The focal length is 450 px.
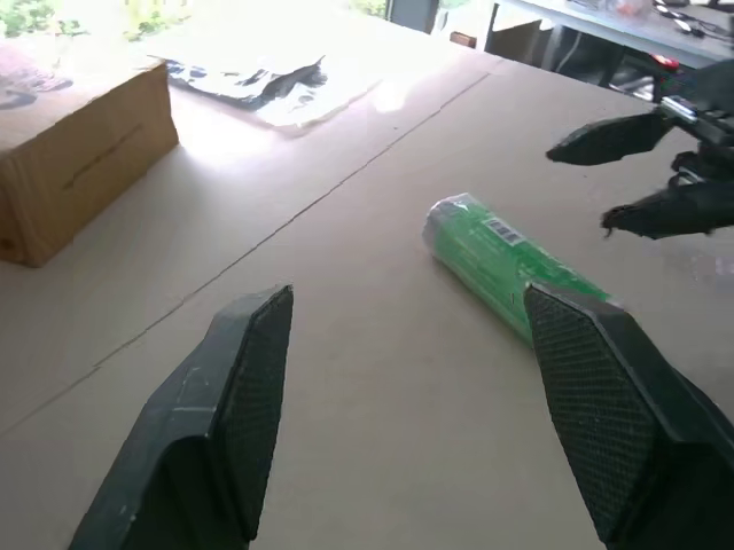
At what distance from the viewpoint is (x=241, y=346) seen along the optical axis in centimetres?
7.0

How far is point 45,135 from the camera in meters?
0.29

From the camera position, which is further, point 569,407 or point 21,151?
point 21,151

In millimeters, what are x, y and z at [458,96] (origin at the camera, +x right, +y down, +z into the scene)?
(123, -244, 614)

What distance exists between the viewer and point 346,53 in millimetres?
692

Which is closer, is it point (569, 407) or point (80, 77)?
point (569, 407)

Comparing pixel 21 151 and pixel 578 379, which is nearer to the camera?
pixel 578 379

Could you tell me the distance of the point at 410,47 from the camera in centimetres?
75.9

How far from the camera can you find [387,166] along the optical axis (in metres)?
0.46

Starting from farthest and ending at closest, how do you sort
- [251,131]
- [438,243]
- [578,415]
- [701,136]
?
[251,131]
[438,243]
[701,136]
[578,415]

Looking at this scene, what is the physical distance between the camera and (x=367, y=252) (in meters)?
0.36

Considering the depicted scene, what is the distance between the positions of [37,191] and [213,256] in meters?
0.12

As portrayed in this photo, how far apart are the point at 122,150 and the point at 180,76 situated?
0.23 meters

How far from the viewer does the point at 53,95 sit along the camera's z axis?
0.33m

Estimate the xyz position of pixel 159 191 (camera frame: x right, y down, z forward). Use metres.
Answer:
(-0.180, -0.073, 0.391)

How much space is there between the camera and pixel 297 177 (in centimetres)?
43.2

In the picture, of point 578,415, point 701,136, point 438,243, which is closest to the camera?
point 578,415

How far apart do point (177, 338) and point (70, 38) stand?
33.7cm

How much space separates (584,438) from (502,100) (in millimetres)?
631

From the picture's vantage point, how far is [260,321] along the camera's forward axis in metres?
0.08

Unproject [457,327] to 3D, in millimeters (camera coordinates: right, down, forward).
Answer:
(61, 35, 311)

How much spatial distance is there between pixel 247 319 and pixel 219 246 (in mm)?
286

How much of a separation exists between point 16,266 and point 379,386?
262mm
